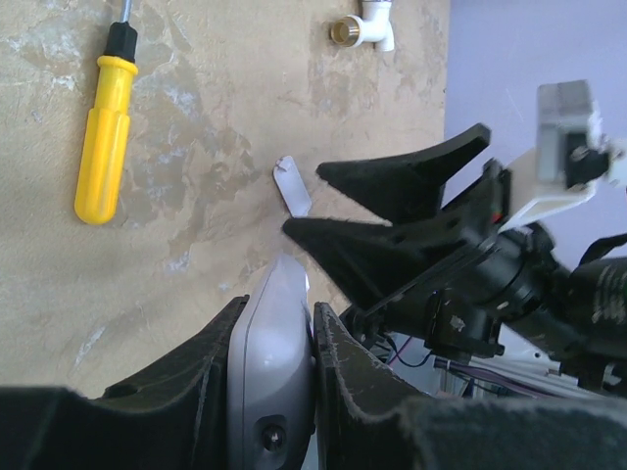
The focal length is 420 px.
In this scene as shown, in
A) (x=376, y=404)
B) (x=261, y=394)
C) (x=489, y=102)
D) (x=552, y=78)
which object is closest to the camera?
(x=376, y=404)

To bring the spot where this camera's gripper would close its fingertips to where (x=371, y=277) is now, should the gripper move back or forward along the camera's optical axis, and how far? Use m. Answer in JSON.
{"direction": "forward", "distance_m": 0.118}

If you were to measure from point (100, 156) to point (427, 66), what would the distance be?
20.02 inches

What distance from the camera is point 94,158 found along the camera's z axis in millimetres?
200

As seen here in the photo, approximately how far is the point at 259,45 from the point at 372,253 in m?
0.172

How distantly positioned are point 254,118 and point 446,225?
165 millimetres

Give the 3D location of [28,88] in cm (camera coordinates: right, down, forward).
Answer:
(-12.7, -6.5, 18.4)

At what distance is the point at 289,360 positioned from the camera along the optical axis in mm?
100

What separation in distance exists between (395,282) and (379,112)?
0.928 ft

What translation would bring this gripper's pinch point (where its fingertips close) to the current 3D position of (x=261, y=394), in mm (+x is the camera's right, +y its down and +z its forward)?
(-1, 11, -53)

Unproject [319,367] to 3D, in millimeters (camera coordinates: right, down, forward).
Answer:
(1, 32, 100)

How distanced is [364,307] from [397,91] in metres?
0.337

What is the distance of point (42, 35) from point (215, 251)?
0.158 m

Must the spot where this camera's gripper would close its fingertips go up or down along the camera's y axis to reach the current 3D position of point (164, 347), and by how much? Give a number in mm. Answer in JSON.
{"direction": "down", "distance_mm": 47}

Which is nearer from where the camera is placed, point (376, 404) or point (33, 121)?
point (376, 404)

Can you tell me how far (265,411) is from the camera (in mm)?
94

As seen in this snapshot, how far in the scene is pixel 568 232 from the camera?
2.272ft

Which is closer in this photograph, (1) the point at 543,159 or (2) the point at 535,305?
(1) the point at 543,159

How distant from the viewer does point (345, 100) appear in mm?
417

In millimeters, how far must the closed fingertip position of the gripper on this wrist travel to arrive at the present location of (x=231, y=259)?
171

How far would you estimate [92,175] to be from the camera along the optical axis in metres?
0.200

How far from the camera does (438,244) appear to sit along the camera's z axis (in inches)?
8.72

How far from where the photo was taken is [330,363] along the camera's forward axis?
9.0 cm

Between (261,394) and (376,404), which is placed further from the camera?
(261,394)

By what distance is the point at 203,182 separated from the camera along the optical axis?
10.91 inches

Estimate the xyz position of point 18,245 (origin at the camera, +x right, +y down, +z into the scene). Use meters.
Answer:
(-0.136, 0.005, 0.189)

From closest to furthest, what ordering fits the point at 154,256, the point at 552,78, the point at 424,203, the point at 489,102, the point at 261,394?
the point at 261,394
the point at 154,256
the point at 424,203
the point at 552,78
the point at 489,102
